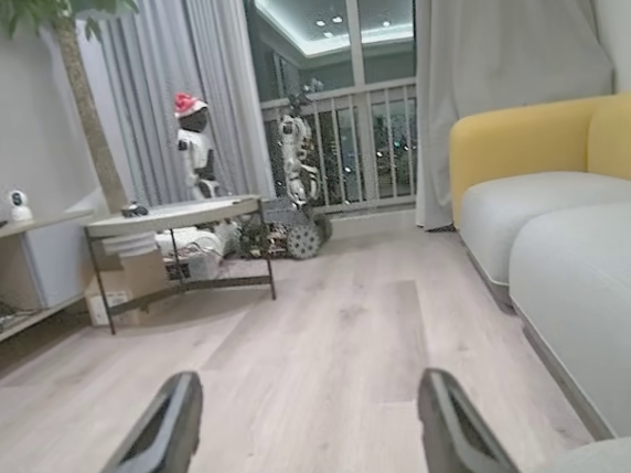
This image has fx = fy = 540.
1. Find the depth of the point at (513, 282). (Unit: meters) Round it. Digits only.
1.68
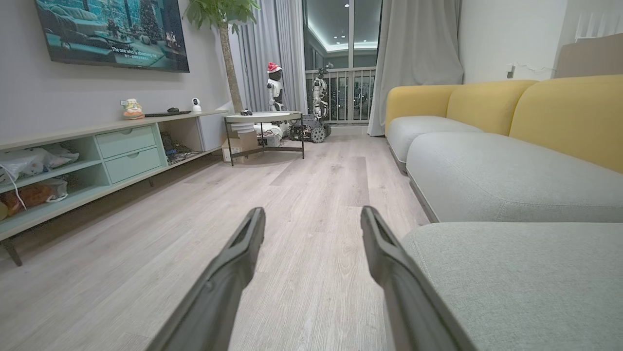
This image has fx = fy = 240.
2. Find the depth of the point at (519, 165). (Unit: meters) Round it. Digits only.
0.84
